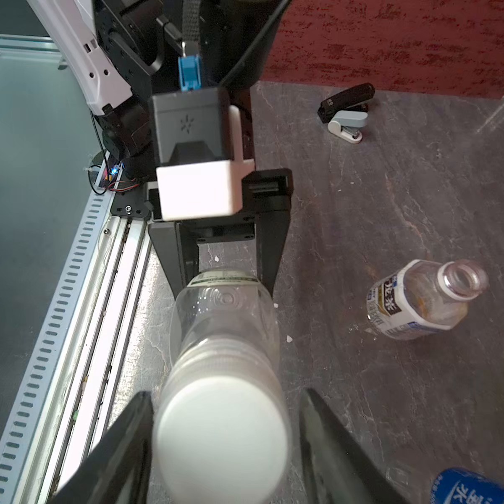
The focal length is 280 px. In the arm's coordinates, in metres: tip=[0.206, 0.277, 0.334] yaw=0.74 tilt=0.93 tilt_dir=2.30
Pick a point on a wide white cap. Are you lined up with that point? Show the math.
Wide white cap: pixel (221, 437)
Where the gripper would land if lowered straight down: (224, 408)
Offset right in the picture ≈ 0.000 m
Offset up in the picture ≈ -0.005 m
Picture right, in the arm's axes = (cos(yaw), sin(yaw)) = (cos(0.74), sin(0.74)) = (0.738, 0.674)
Picture up, in the arm's axes = (-sin(yaw), cos(yaw)) = (-0.674, 0.738)
Move = offset right * picture right + offset up * picture up = 0.000 * (0.738, 0.674) + (-0.005) * (-0.674, 0.738) = (0.003, -0.004) m
New position = tip + move = (0.206, 0.277) + (0.003, -0.004) = (0.209, 0.273) m
Length of the move = sqrt(0.003^2 + (-0.004)^2) = 0.005 m
Lined up (within 0.02 m)? 0.005 < 0.02, so yes
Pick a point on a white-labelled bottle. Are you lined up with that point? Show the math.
White-labelled bottle: pixel (417, 305)
Where the gripper would land if lowered straight down: (224, 408)
Offset right in the picture ≈ 0.176 m
Offset up in the picture ≈ 0.075 m
Picture right, in the arm's axes = (cos(yaw), sin(yaw)) = (cos(0.74), sin(0.74)) = (0.738, 0.674)
Picture up, in the arm's axes = (-sin(yaw), cos(yaw)) = (-0.674, 0.738)
Move = offset right * picture right + offset up * picture up = 0.176 * (0.738, 0.674) + 0.075 * (-0.674, 0.738) = (0.079, 0.174) m
New position = tip + move = (0.206, 0.277) + (0.079, 0.174) = (0.285, 0.451) m
Length of the move = sqrt(0.079^2 + 0.174^2) = 0.191 m
Lined up (within 0.02 m)? 0.191 >= 0.02, so no
